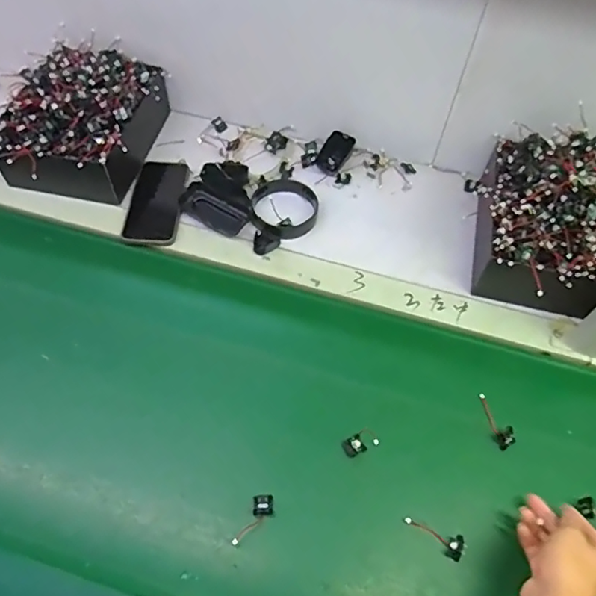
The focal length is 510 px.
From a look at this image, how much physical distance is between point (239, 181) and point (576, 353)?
1.721 feet

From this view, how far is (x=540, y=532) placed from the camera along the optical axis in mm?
506

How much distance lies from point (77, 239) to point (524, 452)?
65.2 centimetres

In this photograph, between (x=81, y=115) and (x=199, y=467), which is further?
(x=81, y=115)

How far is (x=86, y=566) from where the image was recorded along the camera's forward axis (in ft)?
1.707

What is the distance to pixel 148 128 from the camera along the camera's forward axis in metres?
0.786

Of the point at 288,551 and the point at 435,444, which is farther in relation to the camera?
the point at 435,444

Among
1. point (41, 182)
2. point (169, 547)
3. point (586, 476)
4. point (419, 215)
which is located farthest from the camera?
point (419, 215)

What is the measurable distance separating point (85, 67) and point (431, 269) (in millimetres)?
599

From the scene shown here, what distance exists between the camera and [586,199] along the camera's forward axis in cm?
63.4

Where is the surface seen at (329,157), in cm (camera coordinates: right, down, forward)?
(5.1, -22.6, 82.4)

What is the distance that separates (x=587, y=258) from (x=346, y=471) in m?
0.389

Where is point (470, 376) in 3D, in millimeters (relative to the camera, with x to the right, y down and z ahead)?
(217, 98, 642)

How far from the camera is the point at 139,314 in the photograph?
67.9cm

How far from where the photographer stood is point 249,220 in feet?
2.436

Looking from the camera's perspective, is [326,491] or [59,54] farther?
[59,54]

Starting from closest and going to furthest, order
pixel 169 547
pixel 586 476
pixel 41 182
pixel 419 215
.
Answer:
1. pixel 169 547
2. pixel 586 476
3. pixel 41 182
4. pixel 419 215

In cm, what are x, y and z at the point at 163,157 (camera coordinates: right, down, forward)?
(-21.7, -22.7, 82.3)

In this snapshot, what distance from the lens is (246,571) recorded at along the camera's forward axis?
1.715ft

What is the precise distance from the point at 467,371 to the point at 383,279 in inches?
6.59

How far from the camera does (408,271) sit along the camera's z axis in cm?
73.3

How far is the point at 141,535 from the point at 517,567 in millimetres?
392

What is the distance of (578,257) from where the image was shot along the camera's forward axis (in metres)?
0.624
